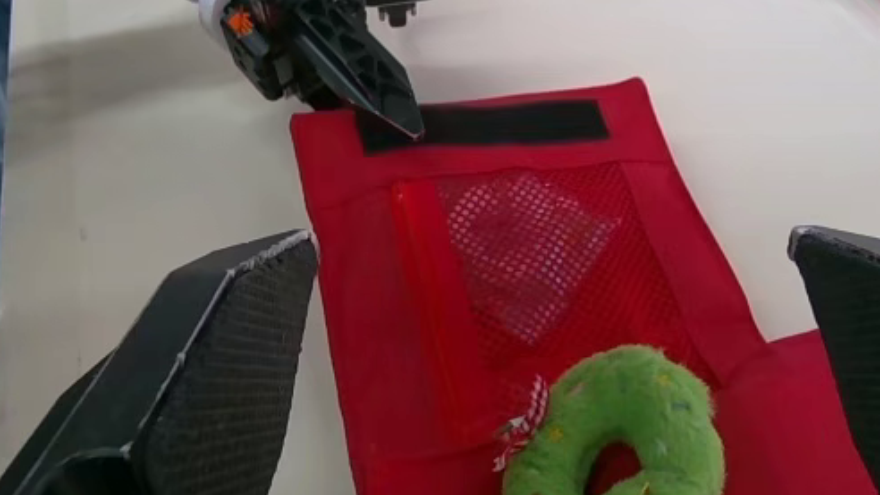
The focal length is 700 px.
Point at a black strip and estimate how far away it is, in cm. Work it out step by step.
Position in the image: (542, 124)
Opposite edges: (361, 132), (603, 118)
Span in the image = sqrt((603 - 361)^2 + (132 - 118)^2) = 242 px
True span: about 12.9 cm
Depth = focal length * true span / span in the image = 700 * 12.9 / 242 = 37.3 cm
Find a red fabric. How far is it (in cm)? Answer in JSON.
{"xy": [483, 267], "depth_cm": 29.5}
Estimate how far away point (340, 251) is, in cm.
29.8
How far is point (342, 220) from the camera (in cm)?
30.7
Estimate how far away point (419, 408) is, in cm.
25.3
